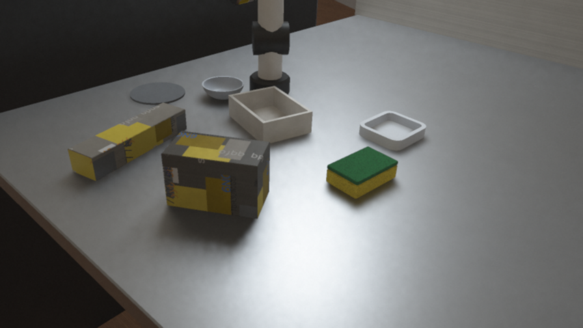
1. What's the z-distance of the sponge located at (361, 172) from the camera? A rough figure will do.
Approximately 66 cm.
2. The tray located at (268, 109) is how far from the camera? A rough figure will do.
Approximately 89 cm.
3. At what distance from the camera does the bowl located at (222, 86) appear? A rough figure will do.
Approximately 96 cm.
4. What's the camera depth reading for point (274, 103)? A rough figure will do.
Approximately 90 cm.
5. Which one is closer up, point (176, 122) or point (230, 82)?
Point (176, 122).
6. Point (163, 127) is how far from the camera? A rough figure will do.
Approximately 76 cm.
